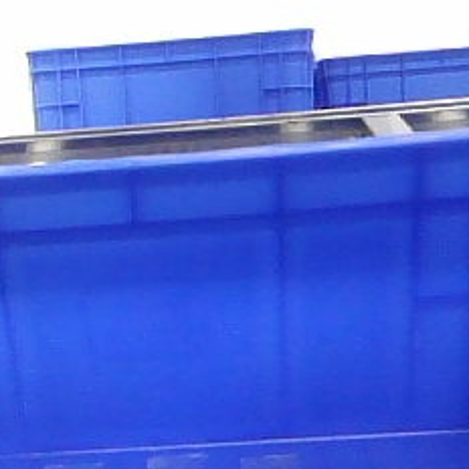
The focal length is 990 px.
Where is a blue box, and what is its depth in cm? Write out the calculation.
Position in the image: (249, 71)
Edge pixels: (33, 92), (311, 69)
Size in pixels = √((311 - 33)² + (92 - 69)²) = 279 px
Physical size ≈ 41.6 cm
Depth = focal length · physical size / size in pixels = 990 · 41.6 / 279 = 147.6 cm
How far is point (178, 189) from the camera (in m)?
0.47
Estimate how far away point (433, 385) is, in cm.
51.1
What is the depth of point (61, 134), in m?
1.15
